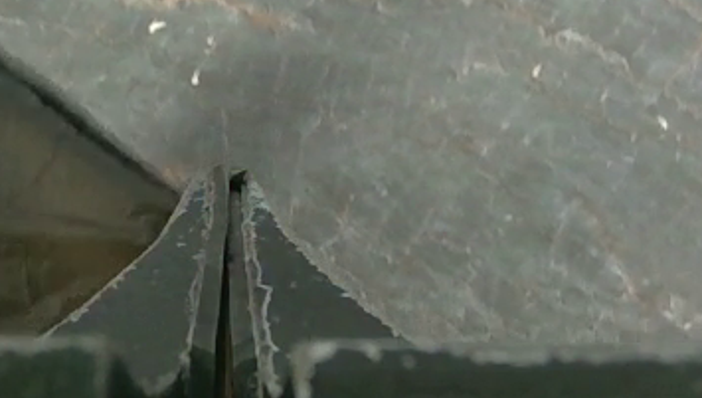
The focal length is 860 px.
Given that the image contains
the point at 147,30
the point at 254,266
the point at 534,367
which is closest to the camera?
the point at 534,367

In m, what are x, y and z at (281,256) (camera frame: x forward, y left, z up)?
(0.103, 0.009, -0.007)

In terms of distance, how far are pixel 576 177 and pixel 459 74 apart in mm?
74

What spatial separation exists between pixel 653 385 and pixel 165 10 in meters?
0.475

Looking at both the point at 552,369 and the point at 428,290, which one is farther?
the point at 428,290

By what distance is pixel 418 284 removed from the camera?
1.291ft

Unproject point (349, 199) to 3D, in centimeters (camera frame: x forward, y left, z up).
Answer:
(41.5, 0.2, 0.1)

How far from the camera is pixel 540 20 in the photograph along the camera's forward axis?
1.382 feet

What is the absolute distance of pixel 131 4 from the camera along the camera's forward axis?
0.488m

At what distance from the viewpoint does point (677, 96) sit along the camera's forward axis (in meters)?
0.393

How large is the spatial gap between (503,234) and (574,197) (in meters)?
0.035

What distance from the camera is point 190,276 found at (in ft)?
0.314

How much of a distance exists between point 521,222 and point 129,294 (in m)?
0.316

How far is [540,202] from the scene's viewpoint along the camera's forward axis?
15.45 inches

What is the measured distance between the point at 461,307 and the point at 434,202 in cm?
4.9

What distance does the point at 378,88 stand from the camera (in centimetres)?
43.1

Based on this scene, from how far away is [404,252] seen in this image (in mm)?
400

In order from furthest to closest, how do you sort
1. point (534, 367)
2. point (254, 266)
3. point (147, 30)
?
point (147, 30) > point (254, 266) > point (534, 367)

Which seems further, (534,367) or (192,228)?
(192,228)

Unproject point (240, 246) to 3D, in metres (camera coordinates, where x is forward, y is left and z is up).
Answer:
(0.107, 0.014, -0.006)

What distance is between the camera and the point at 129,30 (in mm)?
483

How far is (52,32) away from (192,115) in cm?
12.0
